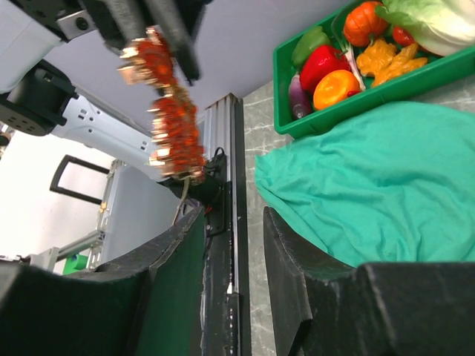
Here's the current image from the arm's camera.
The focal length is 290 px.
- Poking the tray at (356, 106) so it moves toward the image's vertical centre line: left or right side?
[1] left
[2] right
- 2
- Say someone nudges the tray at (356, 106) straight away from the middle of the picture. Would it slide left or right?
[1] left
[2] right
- 2
